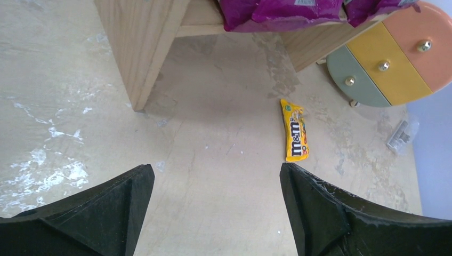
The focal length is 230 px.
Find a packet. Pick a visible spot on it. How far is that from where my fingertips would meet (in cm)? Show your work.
Where the fingertips would meet: at (217, 169), depth ≈ 14.8 cm
Packet: at (297, 149), depth ≈ 47.5 cm
Forward = object depth − fingertip depth = 47.5 − 14.8 = 32.7 cm
Right of the fingertips ≈ 14.8 cm
Down from the fingertips ≈ 1.4 cm
Distance = √(forward² + right² + down²) = √(32.7² + 14.8² + 1.4²) = 35.9 cm
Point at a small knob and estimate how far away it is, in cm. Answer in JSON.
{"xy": [424, 46], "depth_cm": 41.9}
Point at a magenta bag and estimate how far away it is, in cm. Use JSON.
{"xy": [251, 15], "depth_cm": 17.0}
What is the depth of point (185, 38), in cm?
43.3
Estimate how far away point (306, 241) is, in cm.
10.5
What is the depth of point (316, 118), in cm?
54.7
